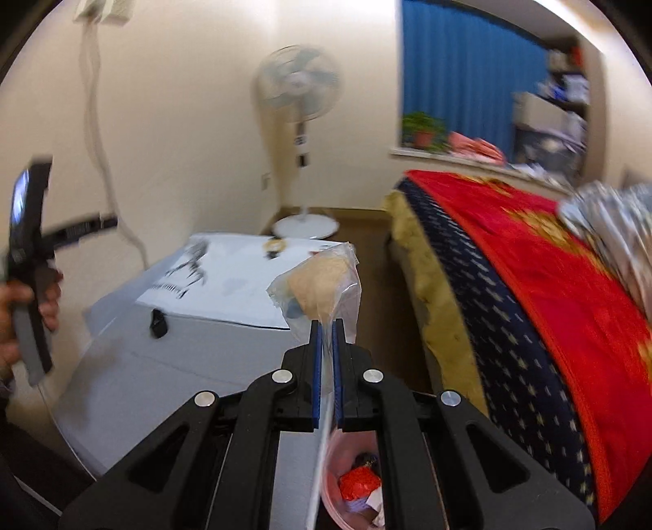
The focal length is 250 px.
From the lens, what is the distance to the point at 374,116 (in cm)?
133.2

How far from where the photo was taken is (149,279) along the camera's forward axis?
1.682 ft

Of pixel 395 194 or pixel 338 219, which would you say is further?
pixel 338 219

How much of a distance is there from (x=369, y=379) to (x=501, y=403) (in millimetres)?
323

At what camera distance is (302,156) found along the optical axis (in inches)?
51.74

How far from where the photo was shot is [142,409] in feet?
0.834

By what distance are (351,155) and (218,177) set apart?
3.060ft

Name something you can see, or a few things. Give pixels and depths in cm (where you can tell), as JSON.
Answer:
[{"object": "strap", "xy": [158, 324], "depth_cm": 38.4}, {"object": "pink bin", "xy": [353, 480], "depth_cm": 34.8}, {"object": "clear plastic wrapper", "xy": [322, 285]}]

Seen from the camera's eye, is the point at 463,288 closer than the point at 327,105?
Yes

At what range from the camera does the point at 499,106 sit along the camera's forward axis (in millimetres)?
1558

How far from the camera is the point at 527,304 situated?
27.1 centimetres

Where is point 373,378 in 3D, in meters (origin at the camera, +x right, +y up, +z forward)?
(0.015, -0.035, 0.072)

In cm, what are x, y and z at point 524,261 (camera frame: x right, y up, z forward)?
(35.9, 1.1, 34.8)

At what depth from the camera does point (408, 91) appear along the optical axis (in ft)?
5.515

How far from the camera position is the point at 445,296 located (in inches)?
18.97

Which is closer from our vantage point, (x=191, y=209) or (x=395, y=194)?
(x=191, y=209)

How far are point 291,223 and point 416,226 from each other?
91.3cm

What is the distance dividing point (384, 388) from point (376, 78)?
1669mm
